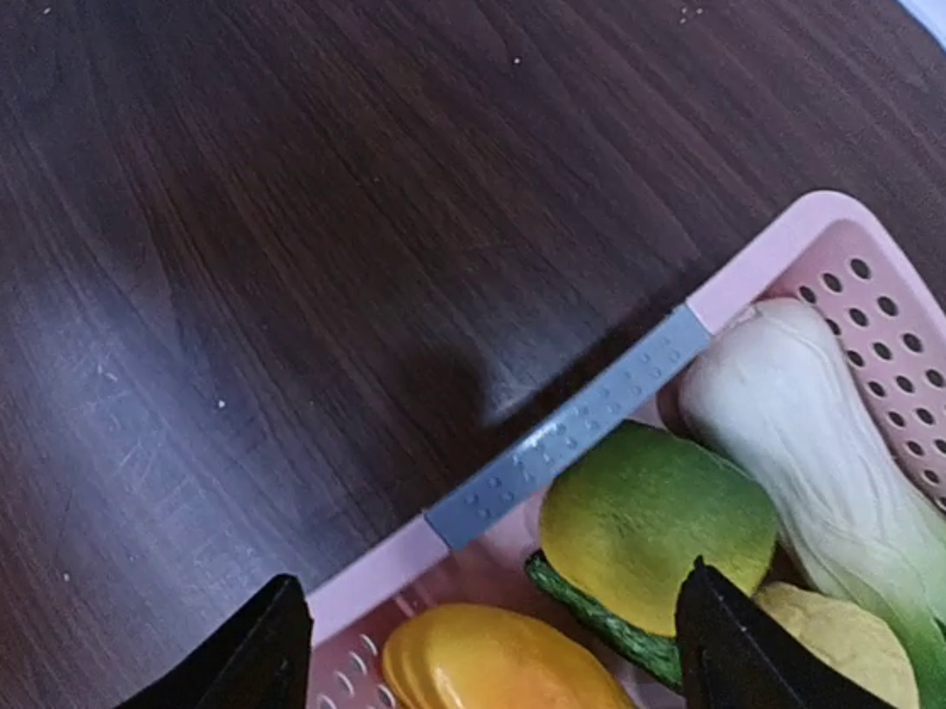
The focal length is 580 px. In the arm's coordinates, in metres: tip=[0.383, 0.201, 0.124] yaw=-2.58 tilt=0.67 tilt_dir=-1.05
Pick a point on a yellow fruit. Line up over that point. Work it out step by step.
Yellow fruit: at (461, 657)
Going straight down, the gripper lands at: (486, 524)
Gap right in the picture ≈ -0.008 m
Gap up in the picture ≈ -0.036 m
Picture right, in the arm's axes = (cos(yaw), sin(yaw)) = (cos(-2.58), sin(-2.58)) = (-0.846, -0.533)
Picture up, in the arm's axes = (-sin(yaw), cos(yaw)) = (0.533, -0.846)
Move = gap right · picture right + gap up · picture up = -0.008 · (-0.846, -0.533) + (-0.036) · (0.533, -0.846) = (-0.012, 0.035) m
New position = tip + move = (0.383, 0.201) + (-0.012, 0.035) = (0.371, 0.236) m
Distance to move = √((-0.012)² + 0.035²) = 0.037 m
Already lined up (within 0.02 m)? 0.037 ≥ 0.02, so no
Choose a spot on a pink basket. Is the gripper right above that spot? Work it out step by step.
Pink basket: at (911, 356)
Going straight down, the gripper lands at: (486, 524)
Gap right in the picture ≈ 0.133 m
Gap up in the picture ≈ 0.046 m
Picture right, in the arm's axes = (cos(yaw), sin(yaw)) = (cos(-2.58), sin(-2.58)) = (-0.846, -0.533)
Picture up, in the arm's axes = (-sin(yaw), cos(yaw)) = (0.533, -0.846)
Move = gap right · picture right + gap up · picture up = 0.133 · (-0.846, -0.533) + 0.046 · (0.533, -0.846) = (-0.088, -0.110) m
New position = tip + move = (0.383, 0.201) + (-0.088, -0.110) = (0.295, 0.091) m
Distance to move = √((-0.088)² + (-0.110)²) = 0.141 m
Lined up (within 0.02 m)? 0.141 ≥ 0.02, so no
